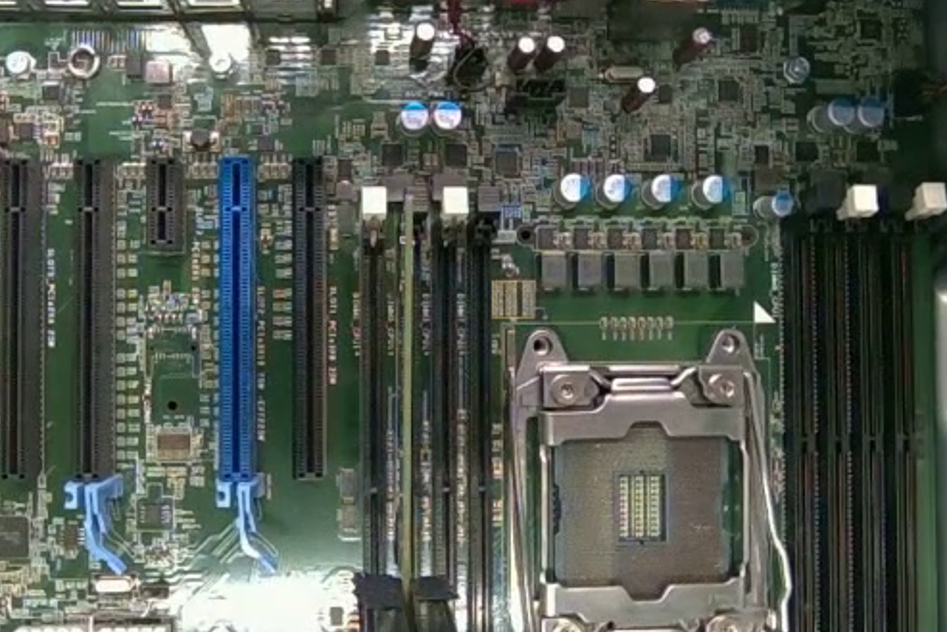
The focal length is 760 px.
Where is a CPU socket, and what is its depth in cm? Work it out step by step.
Pixel: (640, 496)
Endpoints: (508, 506), (775, 506)
Apparent span = 775 - 508 = 267 px
Real span ≈ 7.7 cm
Depth = focal length · real span / apparent span = 760 · 7.7 / 267 = 21.9 cm
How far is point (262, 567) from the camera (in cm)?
21.7
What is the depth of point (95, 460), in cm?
21.4
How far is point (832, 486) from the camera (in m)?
0.219
